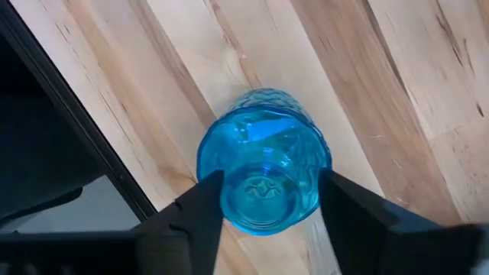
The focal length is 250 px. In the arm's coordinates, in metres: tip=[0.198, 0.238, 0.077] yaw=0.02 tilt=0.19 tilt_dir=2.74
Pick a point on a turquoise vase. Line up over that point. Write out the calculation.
Turquoise vase: pixel (263, 162)
Where the gripper would land: (273, 180)
Error right in the picture ~ -0.004 m
Error up in the picture ~ 0.009 m
Picture right, in the arm's axes = (cos(yaw), sin(yaw)) = (cos(0.02), sin(0.02)) = (1.000, 0.020)
Picture up, in the arm's axes = (-sin(yaw), cos(yaw)) = (-0.020, 1.000)
Move = error right * picture right + error up * picture up = -0.004 * (1.000, 0.020) + 0.009 * (-0.020, 1.000) = (-0.004, 0.009) m
Target = tip + move = (0.198, 0.238) + (-0.004, 0.009) = (0.194, 0.247) m
Distance to move = sqrt((-0.004)**2 + 0.009**2) = 0.010 m
Lined up already (within 0.02 m)? 0.010 < 0.02, so yes
